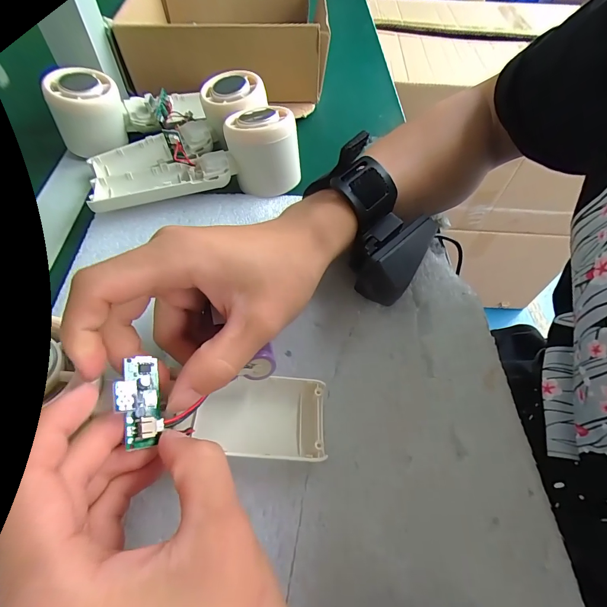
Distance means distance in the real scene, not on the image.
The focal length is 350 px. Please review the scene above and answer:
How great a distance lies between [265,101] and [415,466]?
0.290 m

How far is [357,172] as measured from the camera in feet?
0.690

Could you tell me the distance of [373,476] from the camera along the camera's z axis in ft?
0.589

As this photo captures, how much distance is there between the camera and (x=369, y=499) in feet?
0.570

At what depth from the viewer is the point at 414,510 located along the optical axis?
171 mm

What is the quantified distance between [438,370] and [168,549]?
16.3 cm

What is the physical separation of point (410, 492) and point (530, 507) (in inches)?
2.32

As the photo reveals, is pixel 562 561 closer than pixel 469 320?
Yes

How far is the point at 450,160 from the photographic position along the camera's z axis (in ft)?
0.826

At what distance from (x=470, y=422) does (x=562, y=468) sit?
11.1 cm

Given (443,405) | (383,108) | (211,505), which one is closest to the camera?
(211,505)

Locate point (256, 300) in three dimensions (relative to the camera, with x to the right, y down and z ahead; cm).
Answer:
(-2.1, -0.1, 16.0)

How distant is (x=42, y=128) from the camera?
0.365 metres

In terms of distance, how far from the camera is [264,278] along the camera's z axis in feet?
0.532

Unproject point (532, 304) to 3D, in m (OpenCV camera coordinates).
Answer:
(0.738, 0.005, 1.130)

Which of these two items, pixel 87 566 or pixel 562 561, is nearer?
pixel 87 566

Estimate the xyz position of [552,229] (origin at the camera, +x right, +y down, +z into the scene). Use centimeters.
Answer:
(60.4, -18.1, 85.3)

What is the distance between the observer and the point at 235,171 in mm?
285

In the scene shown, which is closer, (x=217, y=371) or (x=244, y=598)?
(x=244, y=598)

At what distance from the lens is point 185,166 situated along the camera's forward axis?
291mm

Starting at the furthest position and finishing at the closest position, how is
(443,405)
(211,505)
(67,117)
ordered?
1. (67,117)
2. (443,405)
3. (211,505)

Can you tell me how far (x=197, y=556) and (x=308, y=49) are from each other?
41.9 centimetres

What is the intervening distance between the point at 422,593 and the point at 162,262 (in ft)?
0.590
